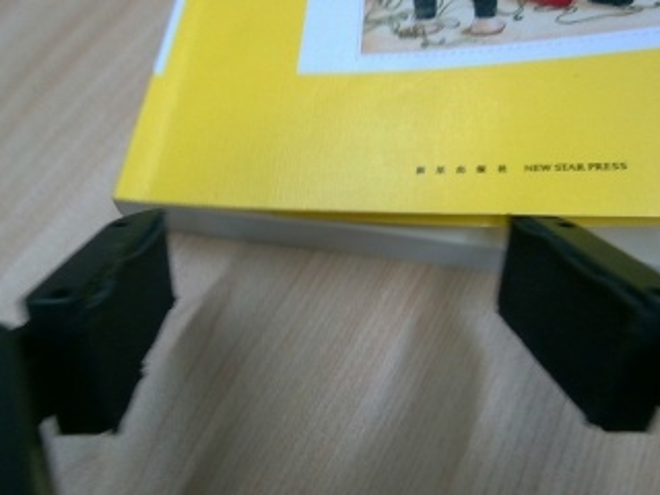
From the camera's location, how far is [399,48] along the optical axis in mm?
118

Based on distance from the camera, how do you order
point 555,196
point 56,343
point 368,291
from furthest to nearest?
point 368,291
point 555,196
point 56,343

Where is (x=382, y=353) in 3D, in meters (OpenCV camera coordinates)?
(0.013, 0.026, 0.110)

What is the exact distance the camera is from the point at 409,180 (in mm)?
104

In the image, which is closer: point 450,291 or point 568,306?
point 568,306

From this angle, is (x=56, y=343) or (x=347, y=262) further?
(x=347, y=262)

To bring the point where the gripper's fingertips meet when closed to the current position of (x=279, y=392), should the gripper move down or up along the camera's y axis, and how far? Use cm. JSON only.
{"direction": "down", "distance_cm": 3.2}

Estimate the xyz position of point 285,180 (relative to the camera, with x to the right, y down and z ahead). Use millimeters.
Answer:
(-11, -16, 106)

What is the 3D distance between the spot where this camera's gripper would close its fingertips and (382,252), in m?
0.012

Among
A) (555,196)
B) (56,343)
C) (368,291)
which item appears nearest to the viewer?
(56,343)

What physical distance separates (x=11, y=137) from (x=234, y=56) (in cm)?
6.9

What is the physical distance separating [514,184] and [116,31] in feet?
0.430

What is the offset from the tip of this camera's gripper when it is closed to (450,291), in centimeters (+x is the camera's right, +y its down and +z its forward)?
(2.7, 1.0, 0.6)

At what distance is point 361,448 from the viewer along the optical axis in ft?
0.333

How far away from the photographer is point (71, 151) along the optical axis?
12.3 centimetres

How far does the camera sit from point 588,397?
0.243 feet

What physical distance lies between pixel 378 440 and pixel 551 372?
0.135ft

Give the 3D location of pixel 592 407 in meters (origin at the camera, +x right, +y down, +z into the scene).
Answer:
(0.042, 0.025, 0.073)

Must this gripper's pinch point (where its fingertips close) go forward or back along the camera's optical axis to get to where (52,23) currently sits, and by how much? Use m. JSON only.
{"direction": "forward", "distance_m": 0.029}

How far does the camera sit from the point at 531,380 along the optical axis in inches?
4.38

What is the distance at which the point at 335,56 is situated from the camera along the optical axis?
0.119 m

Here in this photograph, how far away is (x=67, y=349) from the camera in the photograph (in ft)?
0.206

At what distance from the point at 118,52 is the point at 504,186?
123 mm

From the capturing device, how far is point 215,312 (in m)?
0.110

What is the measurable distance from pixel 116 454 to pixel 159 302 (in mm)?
38

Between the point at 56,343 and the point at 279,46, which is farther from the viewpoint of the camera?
the point at 279,46

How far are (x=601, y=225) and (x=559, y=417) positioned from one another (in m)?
0.048
